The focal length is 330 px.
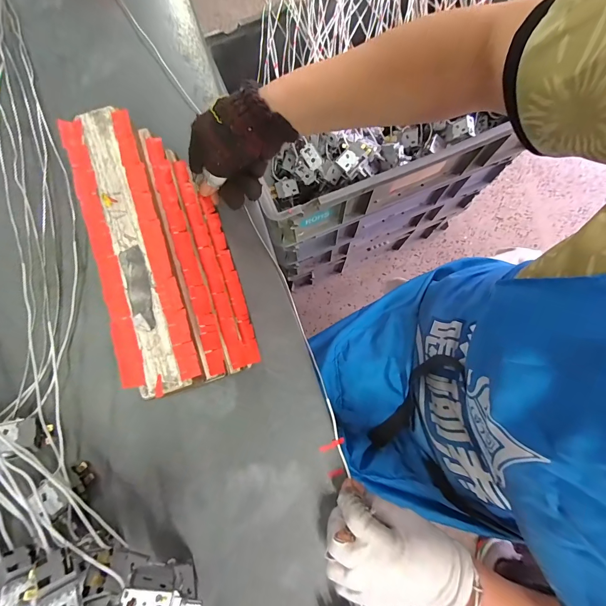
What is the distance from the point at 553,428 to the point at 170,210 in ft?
1.13

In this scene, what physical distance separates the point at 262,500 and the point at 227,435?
0.237 ft

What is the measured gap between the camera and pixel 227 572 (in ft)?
1.04

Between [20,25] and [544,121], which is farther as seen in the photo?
[20,25]

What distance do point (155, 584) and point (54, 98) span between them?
1.779ft

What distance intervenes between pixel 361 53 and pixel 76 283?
1.241 feet

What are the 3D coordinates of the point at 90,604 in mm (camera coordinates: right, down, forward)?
(-159, 226, 244)

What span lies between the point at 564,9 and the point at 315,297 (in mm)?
897

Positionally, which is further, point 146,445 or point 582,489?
point 146,445

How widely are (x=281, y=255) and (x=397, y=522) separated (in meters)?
0.59

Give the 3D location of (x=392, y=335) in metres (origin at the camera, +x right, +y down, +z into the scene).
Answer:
(0.125, 0.046, 0.454)

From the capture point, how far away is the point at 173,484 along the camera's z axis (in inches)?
13.27

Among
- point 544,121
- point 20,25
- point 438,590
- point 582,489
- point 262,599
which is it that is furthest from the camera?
point 20,25

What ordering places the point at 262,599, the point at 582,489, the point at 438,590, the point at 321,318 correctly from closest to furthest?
the point at 582,489, the point at 438,590, the point at 262,599, the point at 321,318

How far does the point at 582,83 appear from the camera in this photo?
0.21 m

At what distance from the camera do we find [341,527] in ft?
0.97

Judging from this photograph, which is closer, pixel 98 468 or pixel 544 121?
pixel 544 121

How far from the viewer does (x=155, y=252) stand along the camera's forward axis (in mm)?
258

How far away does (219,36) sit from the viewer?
1.977ft

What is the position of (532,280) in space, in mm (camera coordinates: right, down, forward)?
(161, -16, 229)

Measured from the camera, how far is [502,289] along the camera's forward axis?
256mm

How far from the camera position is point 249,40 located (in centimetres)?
61.7

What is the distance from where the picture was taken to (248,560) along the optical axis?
31.9 centimetres
